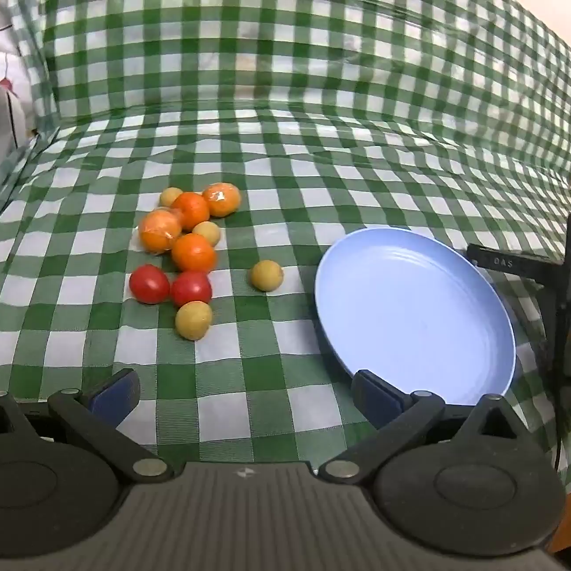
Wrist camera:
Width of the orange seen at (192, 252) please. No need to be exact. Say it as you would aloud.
Thirty-seven millimetres.
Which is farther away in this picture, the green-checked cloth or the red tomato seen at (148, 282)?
The green-checked cloth.
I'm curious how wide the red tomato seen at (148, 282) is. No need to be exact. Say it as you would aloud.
Thirty-three millimetres.
